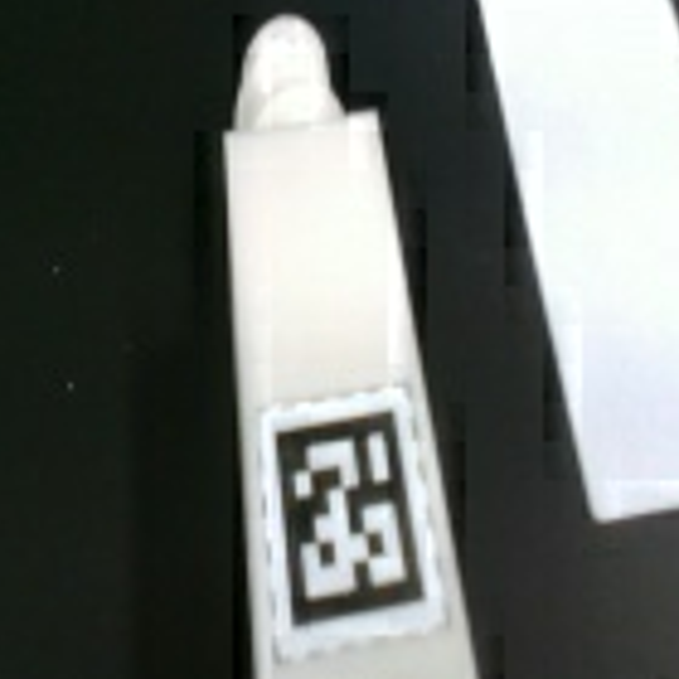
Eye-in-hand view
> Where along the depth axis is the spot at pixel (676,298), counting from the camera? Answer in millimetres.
I'd say 180 millimetres.
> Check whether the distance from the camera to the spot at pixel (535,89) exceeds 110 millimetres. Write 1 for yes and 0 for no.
1
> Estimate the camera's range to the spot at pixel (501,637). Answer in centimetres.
The depth is 14.6 centimetres.
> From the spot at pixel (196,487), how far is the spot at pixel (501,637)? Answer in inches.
Roughly 2.4 inches.
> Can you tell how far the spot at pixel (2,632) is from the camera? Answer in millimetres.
Maybe 140 millimetres.
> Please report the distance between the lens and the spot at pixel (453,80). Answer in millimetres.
Somewhere near 205 millimetres.
